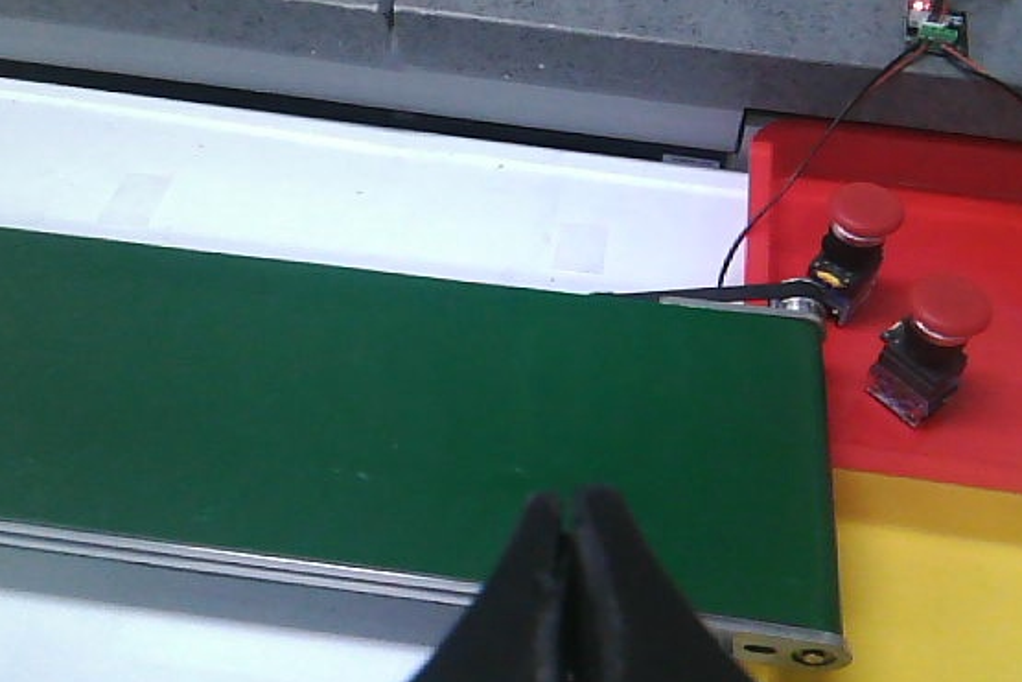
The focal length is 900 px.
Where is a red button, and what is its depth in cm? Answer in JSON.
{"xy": [949, 306], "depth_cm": 42.3}
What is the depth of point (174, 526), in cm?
35.0
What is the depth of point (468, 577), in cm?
34.1
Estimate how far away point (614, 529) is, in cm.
10.0
